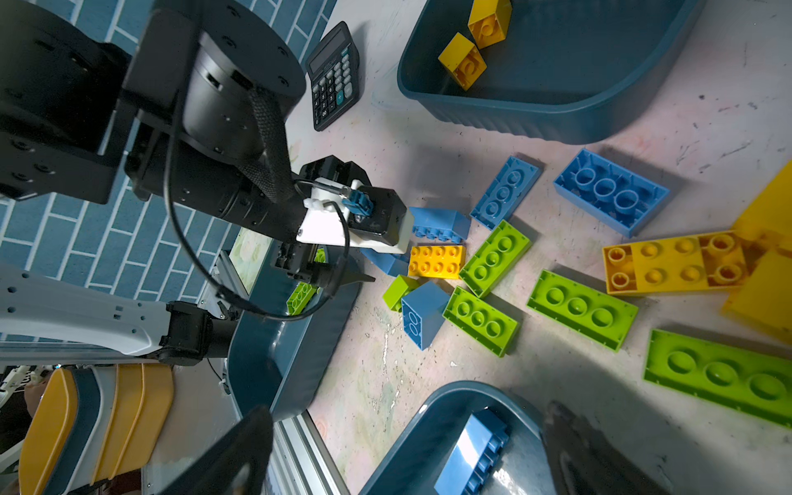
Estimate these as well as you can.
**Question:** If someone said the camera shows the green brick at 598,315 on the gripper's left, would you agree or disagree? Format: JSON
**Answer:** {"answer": "disagree"}

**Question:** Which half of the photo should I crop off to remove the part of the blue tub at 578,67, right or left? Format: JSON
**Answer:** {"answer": "right"}

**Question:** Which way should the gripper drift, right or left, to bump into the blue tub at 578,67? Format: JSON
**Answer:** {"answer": "right"}

